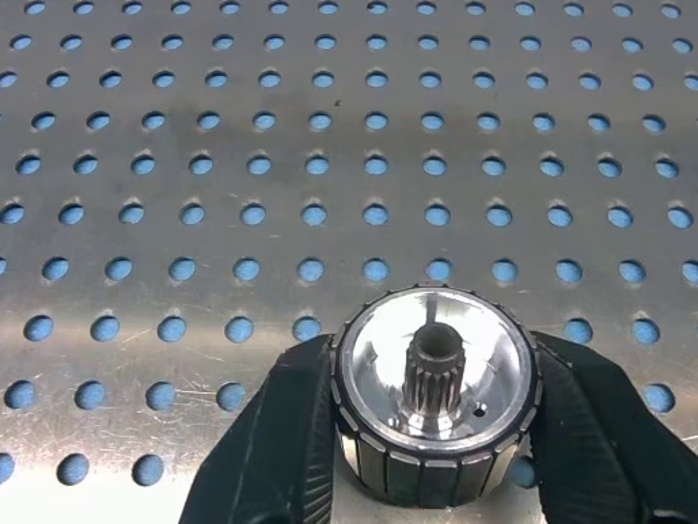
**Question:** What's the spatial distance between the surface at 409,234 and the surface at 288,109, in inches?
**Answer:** 2.2 in

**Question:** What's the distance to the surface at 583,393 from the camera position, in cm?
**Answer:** 7.1 cm

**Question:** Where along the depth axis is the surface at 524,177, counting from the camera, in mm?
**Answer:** 150 mm

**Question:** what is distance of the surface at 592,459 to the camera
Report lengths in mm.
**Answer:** 66 mm

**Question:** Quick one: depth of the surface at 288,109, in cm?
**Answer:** 16.5 cm

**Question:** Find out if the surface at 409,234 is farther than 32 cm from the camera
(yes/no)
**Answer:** No

